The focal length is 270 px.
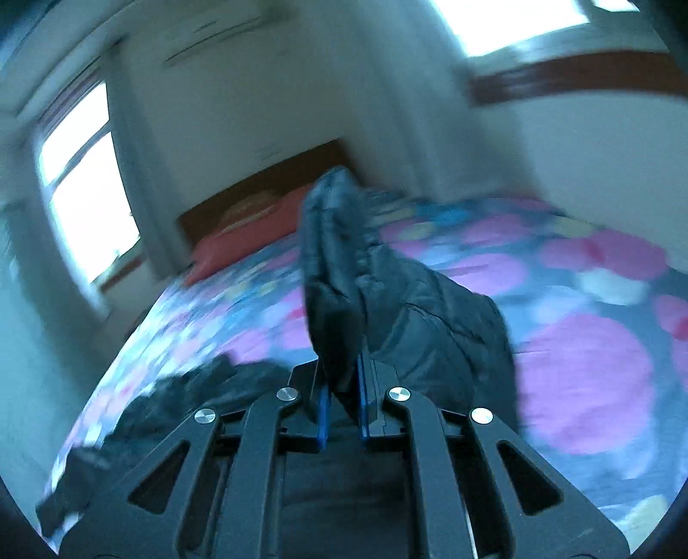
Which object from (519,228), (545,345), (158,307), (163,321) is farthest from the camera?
(158,307)

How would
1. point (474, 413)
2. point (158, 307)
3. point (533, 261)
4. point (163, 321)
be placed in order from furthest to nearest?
point (158, 307) → point (163, 321) → point (533, 261) → point (474, 413)

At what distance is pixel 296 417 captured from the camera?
0.07 m

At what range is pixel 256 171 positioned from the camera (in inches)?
63.48

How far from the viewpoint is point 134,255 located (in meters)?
1.48

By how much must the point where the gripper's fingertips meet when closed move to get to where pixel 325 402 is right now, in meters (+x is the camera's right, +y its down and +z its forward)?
(-0.007, 0.003, -0.050)

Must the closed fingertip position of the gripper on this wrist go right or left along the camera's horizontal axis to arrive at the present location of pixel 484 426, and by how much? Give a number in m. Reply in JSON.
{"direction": "right", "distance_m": 0.038}

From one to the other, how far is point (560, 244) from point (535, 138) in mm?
228

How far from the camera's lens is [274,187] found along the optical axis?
5.315 feet

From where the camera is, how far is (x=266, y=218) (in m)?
1.32

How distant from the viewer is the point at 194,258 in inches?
54.71

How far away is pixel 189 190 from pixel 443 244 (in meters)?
1.72

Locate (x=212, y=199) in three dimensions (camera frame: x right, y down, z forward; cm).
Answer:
(-87.8, -52.3, 154.3)

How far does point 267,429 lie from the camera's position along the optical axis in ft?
0.20

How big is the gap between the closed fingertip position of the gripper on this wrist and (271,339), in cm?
36.1

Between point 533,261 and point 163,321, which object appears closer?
point 533,261

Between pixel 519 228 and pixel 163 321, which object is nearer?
pixel 519 228

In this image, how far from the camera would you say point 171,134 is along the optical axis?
1389mm

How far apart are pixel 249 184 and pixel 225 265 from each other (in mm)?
654

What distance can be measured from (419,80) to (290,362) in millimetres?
702

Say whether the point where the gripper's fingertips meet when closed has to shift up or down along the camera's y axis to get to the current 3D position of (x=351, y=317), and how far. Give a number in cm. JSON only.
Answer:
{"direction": "up", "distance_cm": 2.3}

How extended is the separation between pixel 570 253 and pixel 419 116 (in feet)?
1.75

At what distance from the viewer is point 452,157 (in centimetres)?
58.6

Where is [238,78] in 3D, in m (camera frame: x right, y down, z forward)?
(-0.760, -1.433, 1.384)

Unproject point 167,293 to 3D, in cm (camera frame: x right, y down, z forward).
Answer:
(-104.4, 8.4, 130.6)

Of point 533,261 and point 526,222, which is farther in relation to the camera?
point 526,222

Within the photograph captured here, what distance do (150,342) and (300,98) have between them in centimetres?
171.2
